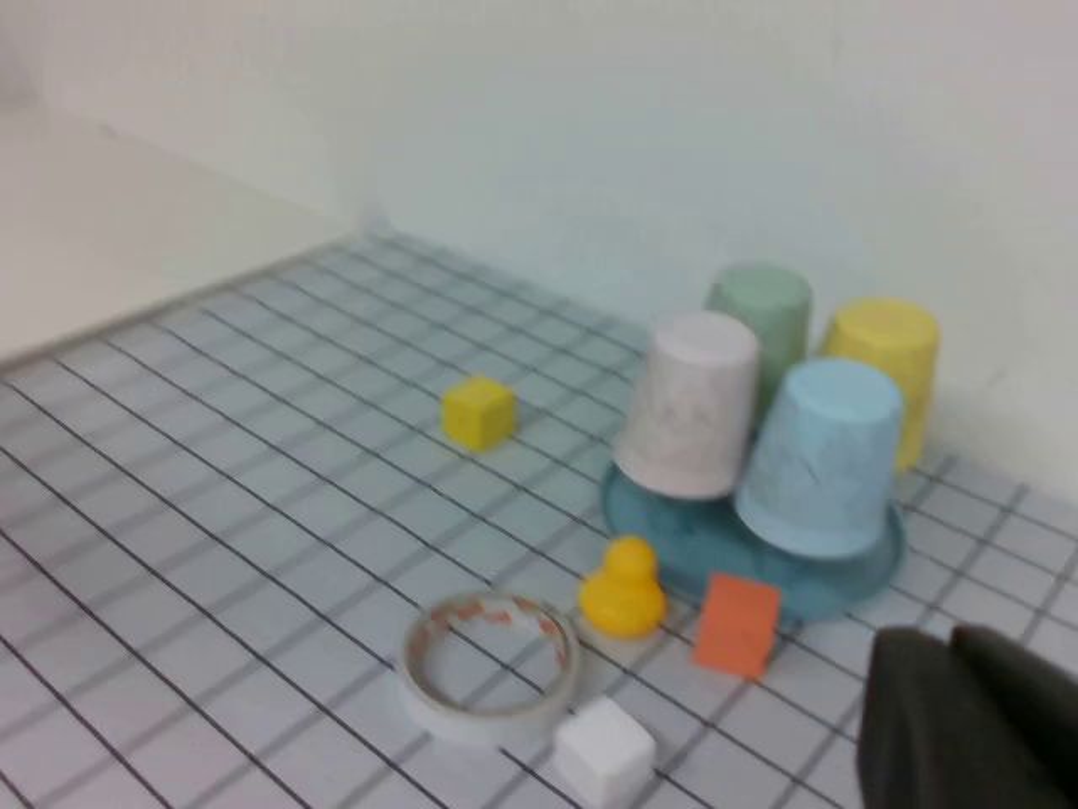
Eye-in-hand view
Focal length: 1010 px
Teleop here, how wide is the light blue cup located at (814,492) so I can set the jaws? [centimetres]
6.3
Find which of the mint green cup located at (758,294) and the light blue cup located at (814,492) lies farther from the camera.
mint green cup
